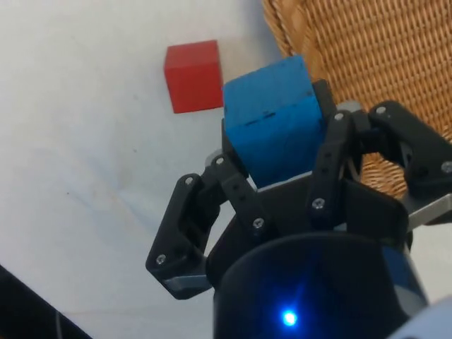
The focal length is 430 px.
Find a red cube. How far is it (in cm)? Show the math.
Pixel: (193, 77)
Edge pixels: (189, 44), (198, 110)
Size in pixels = √((198 − 189)² + (110 − 44)²) = 67 px
Real size ≈ 6.4 cm
Depth = focal length × real size / size in pixels = 430 × 6.4 / 67 = 41.1 cm
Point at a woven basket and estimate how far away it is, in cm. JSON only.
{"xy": [378, 51], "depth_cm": 41.8}
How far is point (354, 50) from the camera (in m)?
0.42
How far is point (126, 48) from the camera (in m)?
0.42
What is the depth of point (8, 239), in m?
0.59
